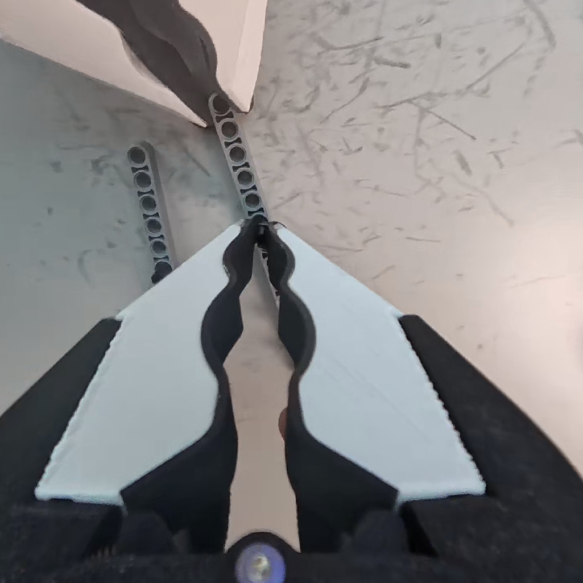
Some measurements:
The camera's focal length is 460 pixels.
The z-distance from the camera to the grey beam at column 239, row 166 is 149 mm.
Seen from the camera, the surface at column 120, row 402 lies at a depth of 76 mm.
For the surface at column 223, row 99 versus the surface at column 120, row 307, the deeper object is the surface at column 120, row 307.
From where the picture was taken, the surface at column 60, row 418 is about 73 mm away.
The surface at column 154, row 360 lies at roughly 84 mm from the camera.
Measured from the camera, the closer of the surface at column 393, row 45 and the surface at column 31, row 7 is the surface at column 31, row 7.
